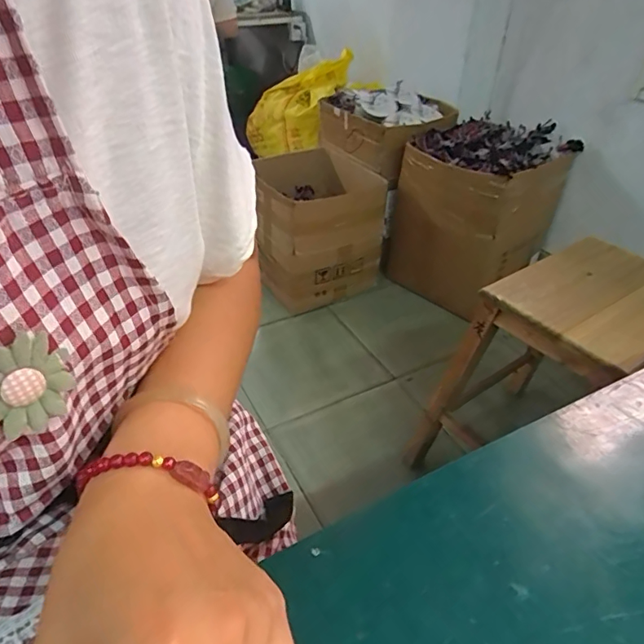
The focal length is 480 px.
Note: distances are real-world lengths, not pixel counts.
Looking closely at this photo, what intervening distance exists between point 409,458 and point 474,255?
680mm

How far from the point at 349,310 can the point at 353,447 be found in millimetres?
575

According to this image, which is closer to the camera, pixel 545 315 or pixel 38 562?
pixel 38 562

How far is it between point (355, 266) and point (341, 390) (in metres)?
0.442

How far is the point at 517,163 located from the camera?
1351mm

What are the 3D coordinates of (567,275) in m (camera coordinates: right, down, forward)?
(0.479, -0.091, 0.940)

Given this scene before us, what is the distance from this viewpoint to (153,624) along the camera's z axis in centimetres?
14.7

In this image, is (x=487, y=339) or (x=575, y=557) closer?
(x=575, y=557)

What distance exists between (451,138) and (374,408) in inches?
35.30

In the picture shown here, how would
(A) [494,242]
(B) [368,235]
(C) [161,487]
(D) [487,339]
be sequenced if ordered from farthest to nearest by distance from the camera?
(B) [368,235]
(A) [494,242]
(D) [487,339]
(C) [161,487]

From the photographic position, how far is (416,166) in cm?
145.8

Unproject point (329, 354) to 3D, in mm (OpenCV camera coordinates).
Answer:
(23, 97, 1454)

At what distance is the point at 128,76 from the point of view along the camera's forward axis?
19.7 cm

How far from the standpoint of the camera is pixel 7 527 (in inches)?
8.36

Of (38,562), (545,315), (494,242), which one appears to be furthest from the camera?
(494,242)

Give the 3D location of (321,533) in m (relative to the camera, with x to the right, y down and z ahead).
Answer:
(0.000, 0.112, 0.255)

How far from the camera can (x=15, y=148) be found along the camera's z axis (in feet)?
0.549

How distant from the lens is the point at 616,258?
945 mm

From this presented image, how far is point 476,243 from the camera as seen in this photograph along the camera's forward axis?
1.420 meters

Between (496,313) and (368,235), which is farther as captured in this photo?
(368,235)

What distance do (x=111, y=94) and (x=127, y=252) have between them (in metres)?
0.063

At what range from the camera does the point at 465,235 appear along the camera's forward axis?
1430 millimetres

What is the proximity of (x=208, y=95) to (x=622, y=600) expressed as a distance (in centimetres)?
33.3
